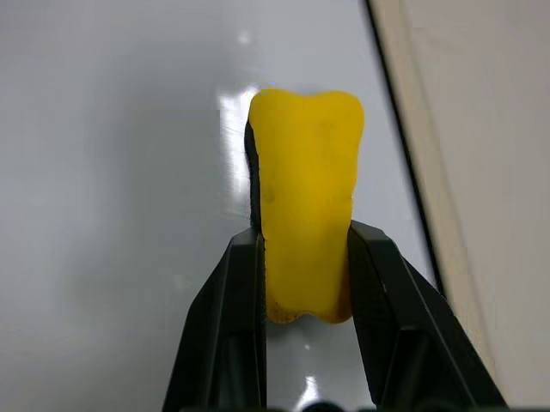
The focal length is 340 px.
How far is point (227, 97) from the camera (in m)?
0.115
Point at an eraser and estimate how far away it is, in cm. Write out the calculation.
Pixel: (308, 232)
Endpoints: (294, 319), (306, 95)
Apparent span = √((306 - 294)² + (319 - 95)²) = 224 px
Physical span ≈ 6.3 cm
Distance = focal length · physical span / apparent span = 340 · 6.3 / 224 = 9.6 cm
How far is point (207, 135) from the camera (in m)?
0.113
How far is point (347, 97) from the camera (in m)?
0.103
